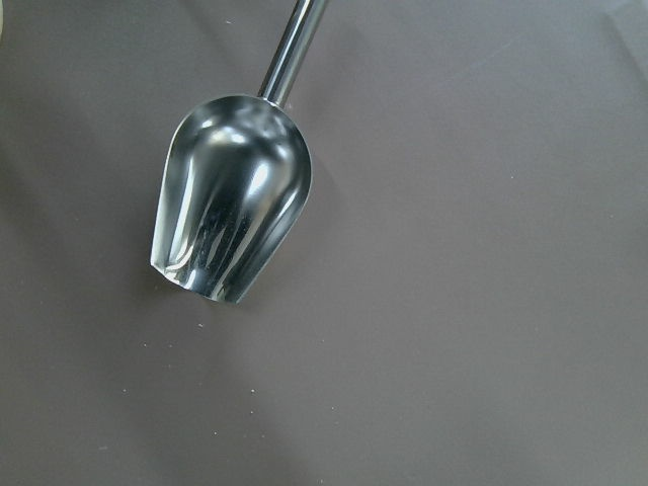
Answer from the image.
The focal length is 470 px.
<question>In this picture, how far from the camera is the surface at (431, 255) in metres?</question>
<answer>That's 0.348 metres.</answer>
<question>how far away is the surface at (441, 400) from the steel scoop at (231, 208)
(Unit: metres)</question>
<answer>Around 0.210 metres.</answer>
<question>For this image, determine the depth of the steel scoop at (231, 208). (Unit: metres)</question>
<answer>0.321 metres from the camera.</answer>
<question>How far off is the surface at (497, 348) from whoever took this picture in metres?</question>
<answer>Roughly 0.350 metres.</answer>
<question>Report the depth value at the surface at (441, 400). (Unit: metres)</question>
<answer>Estimated at 0.351 metres.</answer>
